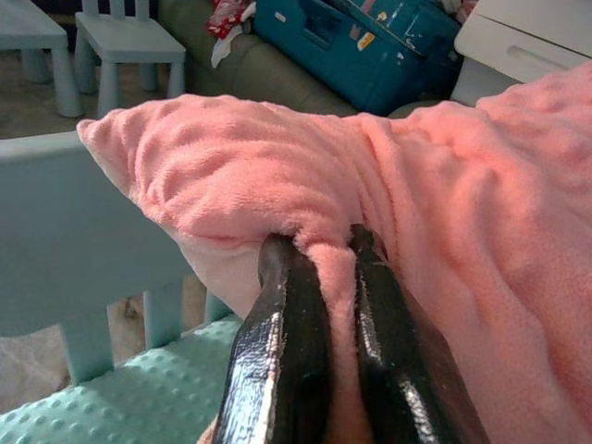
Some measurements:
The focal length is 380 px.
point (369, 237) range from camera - 8.9 centimeters.
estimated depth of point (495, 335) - 8.9 centimeters.
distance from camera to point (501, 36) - 80.2 centimeters.
